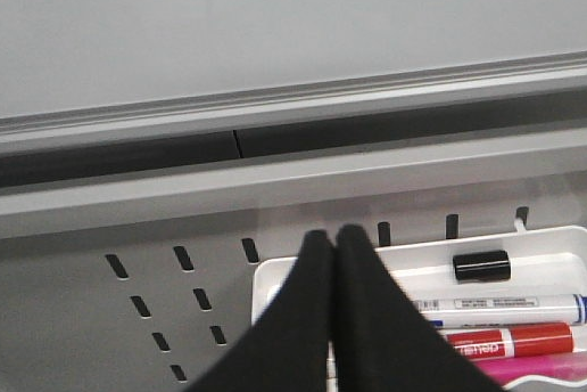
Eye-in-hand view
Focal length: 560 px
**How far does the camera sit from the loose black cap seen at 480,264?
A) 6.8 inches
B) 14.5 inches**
B) 14.5 inches

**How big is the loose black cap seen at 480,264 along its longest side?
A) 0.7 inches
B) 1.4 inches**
B) 1.4 inches

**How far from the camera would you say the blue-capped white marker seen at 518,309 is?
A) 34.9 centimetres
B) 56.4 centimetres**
A) 34.9 centimetres

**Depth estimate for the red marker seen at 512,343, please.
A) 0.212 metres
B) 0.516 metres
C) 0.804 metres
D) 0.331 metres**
D) 0.331 metres

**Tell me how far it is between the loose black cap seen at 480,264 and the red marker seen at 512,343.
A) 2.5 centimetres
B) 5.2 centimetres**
B) 5.2 centimetres

